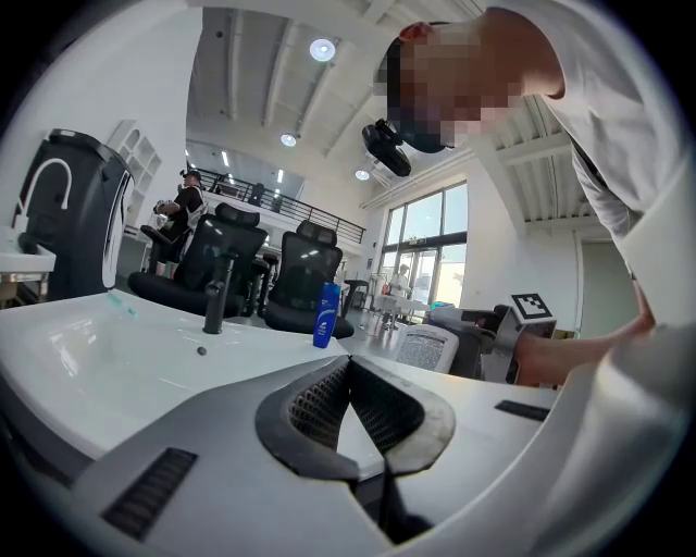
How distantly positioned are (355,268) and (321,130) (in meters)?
5.726

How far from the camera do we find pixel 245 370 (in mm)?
263

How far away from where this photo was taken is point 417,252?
5.209 metres

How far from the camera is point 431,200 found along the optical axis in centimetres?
500.0

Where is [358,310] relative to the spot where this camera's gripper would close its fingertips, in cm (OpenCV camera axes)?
(44.2, 119.3, 582.6)

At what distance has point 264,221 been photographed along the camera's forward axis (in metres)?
5.286

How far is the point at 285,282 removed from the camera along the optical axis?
1.181m

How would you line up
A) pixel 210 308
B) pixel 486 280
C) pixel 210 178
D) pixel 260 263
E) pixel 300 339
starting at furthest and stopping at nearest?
pixel 210 178, pixel 486 280, pixel 260 263, pixel 300 339, pixel 210 308

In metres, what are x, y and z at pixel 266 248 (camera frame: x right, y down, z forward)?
(-3.130, -1.115, 6.111)

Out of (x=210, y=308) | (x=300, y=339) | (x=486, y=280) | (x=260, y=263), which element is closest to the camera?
(x=210, y=308)

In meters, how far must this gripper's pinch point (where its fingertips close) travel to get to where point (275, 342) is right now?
0.381

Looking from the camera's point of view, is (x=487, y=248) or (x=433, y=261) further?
(x=433, y=261)

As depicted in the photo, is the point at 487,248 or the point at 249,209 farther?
the point at 249,209

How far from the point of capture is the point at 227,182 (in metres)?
4.987

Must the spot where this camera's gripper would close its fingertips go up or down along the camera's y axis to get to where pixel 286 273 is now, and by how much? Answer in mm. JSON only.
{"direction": "up", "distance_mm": 76}

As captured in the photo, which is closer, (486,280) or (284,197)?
(486,280)

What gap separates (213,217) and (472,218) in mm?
4896

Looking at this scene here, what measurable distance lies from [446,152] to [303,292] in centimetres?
580.5

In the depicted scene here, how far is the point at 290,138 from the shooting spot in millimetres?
4108

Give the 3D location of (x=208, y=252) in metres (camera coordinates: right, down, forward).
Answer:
(-0.933, -0.161, 0.920)

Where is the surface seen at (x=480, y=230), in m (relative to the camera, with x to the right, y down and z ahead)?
(3.180, -1.107, 3.198)

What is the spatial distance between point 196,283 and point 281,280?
588mm

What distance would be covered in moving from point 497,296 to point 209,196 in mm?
8472

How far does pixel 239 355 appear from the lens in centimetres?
30.1

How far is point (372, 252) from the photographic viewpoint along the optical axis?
6529 millimetres

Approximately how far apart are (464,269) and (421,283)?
1.554 m

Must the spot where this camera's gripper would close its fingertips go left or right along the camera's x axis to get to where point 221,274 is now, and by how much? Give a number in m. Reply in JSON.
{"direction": "left", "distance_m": 0.298}
